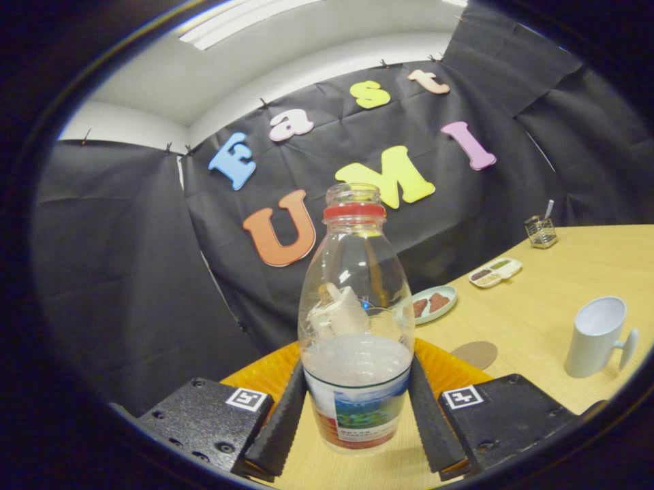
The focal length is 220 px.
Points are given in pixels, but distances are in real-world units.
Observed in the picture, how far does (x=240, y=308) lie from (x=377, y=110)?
1.26 meters

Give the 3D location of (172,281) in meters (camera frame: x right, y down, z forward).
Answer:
(-0.653, 0.161, 0.758)

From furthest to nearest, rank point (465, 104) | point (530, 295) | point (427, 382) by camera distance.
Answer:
1. point (465, 104)
2. point (530, 295)
3. point (427, 382)

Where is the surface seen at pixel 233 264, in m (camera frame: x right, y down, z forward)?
(-0.428, 0.096, 0.950)

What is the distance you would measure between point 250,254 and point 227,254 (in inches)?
4.67

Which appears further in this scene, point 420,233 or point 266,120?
point 266,120

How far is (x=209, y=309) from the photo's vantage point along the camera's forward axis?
32.33 inches

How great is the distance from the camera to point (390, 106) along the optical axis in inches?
33.96

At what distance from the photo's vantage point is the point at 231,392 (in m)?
0.07

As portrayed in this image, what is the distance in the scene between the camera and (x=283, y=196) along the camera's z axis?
94.3 centimetres

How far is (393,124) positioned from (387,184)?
369 mm

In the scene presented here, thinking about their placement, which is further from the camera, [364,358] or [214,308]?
[214,308]

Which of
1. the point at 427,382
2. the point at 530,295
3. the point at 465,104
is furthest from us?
the point at 465,104

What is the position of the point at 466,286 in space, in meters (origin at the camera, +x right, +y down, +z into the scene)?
(0.389, 0.133, 0.526)

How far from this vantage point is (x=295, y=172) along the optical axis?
0.94 metres

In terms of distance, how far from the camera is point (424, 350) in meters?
0.11

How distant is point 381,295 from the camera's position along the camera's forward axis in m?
0.09

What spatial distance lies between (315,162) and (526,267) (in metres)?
0.91

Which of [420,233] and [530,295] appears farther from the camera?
[420,233]

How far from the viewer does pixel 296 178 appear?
0.94 m

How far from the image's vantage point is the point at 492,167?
28.57 inches

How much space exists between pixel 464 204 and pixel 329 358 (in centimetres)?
88.6

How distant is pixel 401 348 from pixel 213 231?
1073mm
